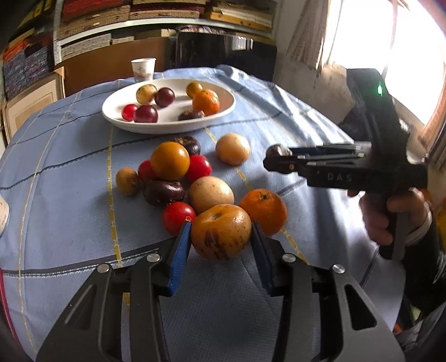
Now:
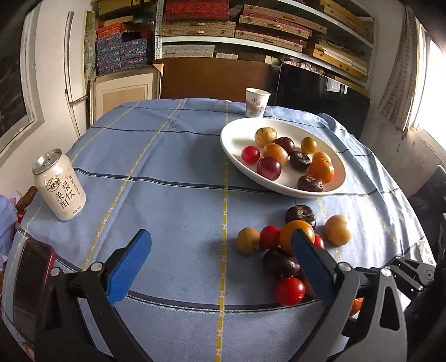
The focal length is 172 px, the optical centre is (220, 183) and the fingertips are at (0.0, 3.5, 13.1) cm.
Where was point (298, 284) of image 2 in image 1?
[184, 207]
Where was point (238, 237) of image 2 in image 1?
[115, 180]
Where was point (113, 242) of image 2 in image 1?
[30, 233]
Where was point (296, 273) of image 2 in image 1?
[178, 197]
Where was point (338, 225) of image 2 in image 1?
[226, 142]
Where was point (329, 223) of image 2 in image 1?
[218, 144]
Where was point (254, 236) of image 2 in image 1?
[126, 173]
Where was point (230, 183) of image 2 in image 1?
[114, 143]
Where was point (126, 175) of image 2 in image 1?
[33, 173]
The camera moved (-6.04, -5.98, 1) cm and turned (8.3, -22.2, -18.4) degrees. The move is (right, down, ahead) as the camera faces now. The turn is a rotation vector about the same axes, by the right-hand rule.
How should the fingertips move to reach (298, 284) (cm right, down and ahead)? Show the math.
In image 1: (184, 207)
Lens distortion: too large to triangulate
Depth by eye ~ 13.1 cm
Right of the camera ~ 7.5 cm
Down from the camera ~ 9.7 cm
Offset = (right, down, depth) - fingertips = (7.5, 9.7, 13.1) - (0.0, 3.5, 13.1) = (7.5, 6.2, 0.0) cm
If I closed now, would that point be between the fingertips? no
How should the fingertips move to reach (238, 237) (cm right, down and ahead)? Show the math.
In image 1: (115, 180)
Lens distortion: too large to triangulate
Depth by eye ~ 17.7 cm
Right of the camera ~ 1.9 cm
Down from the camera ~ 5.8 cm
Offset = (right, down, depth) - fingertips = (1.9, 5.8, 17.7) - (0.0, 3.5, 13.1) = (1.9, 2.3, 4.6) cm
If I closed now, would that point be between the fingertips? no
